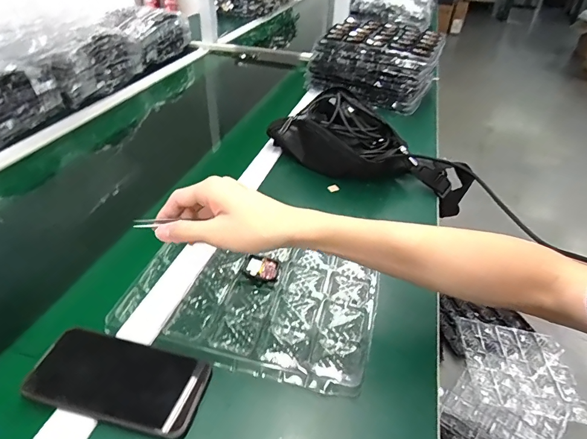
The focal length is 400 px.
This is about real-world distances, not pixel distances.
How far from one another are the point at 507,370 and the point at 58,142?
1357 millimetres

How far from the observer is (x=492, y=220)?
0.716m

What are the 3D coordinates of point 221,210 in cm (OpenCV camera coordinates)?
(-7.0, -0.9, 38.7)

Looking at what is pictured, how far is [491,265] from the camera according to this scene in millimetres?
376

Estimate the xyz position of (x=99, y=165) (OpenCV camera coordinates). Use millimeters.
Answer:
(-494, -138, 1010)

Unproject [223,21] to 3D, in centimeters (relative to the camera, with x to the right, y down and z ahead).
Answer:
(-31.9, -90.8, 181.1)

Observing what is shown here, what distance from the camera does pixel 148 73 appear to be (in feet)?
3.728

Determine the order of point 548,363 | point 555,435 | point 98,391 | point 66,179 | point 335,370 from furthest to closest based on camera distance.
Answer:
point 548,363 → point 555,435 → point 66,179 → point 335,370 → point 98,391

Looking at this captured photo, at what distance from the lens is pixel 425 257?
37.9 cm

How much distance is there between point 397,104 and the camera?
0.958 metres

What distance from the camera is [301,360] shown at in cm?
41.0

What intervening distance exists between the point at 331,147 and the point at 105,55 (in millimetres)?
651

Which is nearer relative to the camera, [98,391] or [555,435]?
[98,391]

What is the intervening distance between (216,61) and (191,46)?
9.6 centimetres

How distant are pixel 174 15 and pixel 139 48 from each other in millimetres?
231

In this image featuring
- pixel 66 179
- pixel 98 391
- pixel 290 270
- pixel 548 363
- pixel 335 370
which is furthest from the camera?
pixel 548 363

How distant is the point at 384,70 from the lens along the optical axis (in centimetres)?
93.1

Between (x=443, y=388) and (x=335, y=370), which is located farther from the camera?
(x=443, y=388)

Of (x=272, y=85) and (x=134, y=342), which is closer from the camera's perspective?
(x=134, y=342)

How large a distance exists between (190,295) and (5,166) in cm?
56.3

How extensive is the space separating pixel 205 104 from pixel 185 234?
3.959ft

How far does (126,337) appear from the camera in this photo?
0.414 meters

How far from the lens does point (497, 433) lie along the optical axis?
103.9cm
